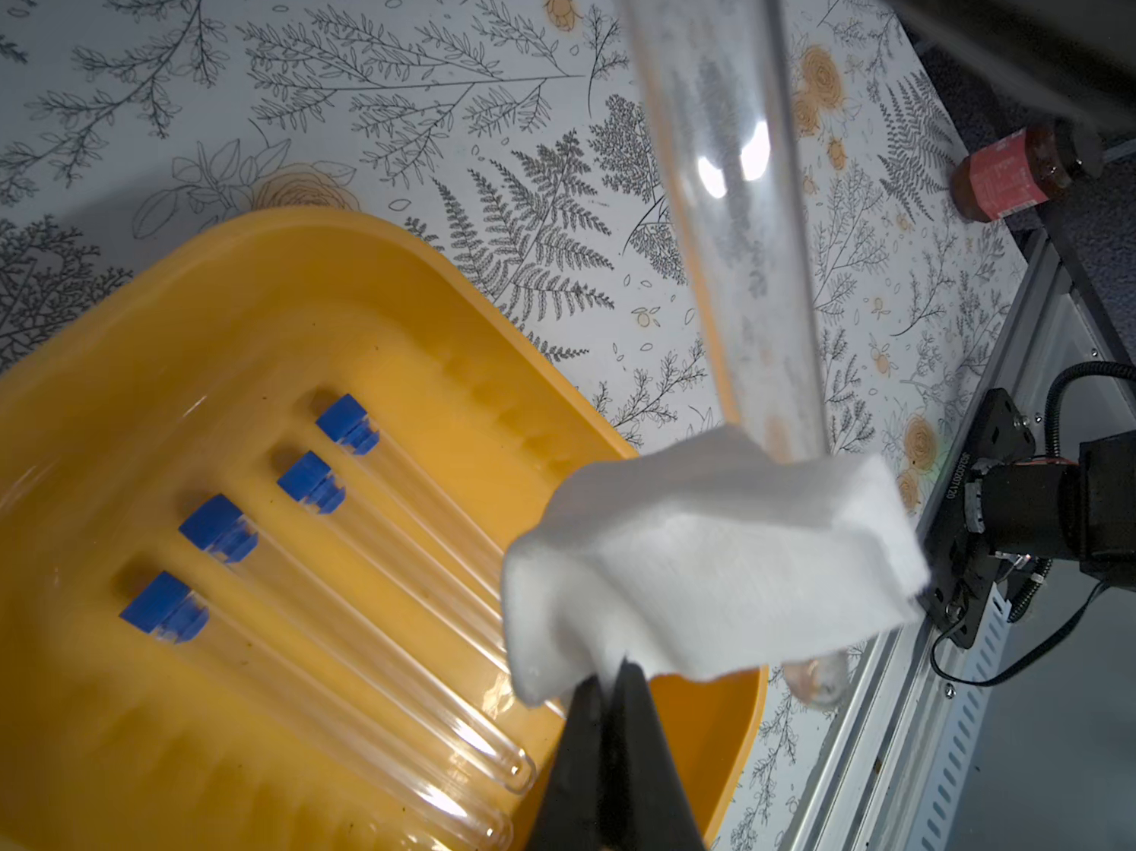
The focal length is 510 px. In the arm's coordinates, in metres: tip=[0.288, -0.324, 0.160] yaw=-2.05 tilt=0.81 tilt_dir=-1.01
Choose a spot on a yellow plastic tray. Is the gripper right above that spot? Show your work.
Yellow plastic tray: at (65, 417)
Where the gripper would land: (451, 590)
Gap right in the image: about -0.108 m
Gap up in the image: about 0.051 m
Image right, in the arm's axes = (cos(yaw), sin(yaw)) = (cos(-2.05), sin(-2.05)) = (-0.461, -0.887)
Image up, in the arm's axes = (-sin(yaw), cos(yaw)) = (0.887, -0.461)
Move = gap right * image right + gap up * image up = -0.108 * (-0.461, -0.887) + 0.051 * (0.887, -0.461) = (0.095, 0.072) m
Target = tip + move = (0.288, -0.324) + (0.095, 0.072) = (0.383, -0.252) m
Distance to move = sqrt(0.095^2 + 0.072^2) = 0.119 m
Lined up (within 0.02 m)? 0.119 >= 0.02, so no
